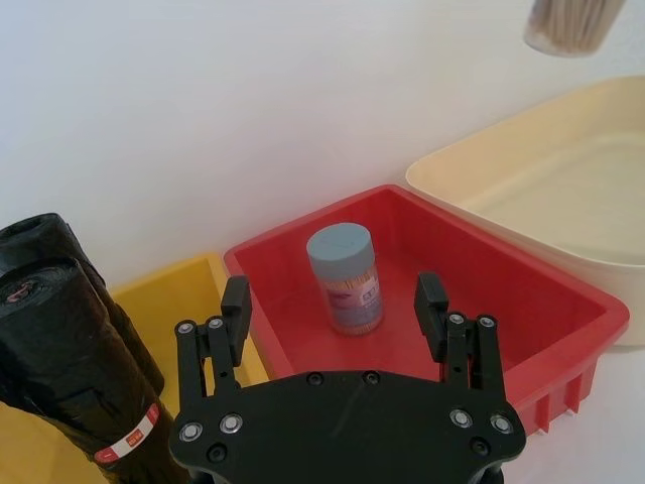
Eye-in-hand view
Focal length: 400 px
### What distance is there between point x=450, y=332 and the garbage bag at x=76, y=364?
It's about 16.2 cm.

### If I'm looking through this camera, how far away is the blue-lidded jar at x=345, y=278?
It's roughly 29.9 cm from the lens.

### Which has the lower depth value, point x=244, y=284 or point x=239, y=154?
Point x=244, y=284 is the nearer one.

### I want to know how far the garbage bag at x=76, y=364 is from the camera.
Roughly 17.7 cm from the viewpoint.

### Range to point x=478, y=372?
Around 13.0 cm.

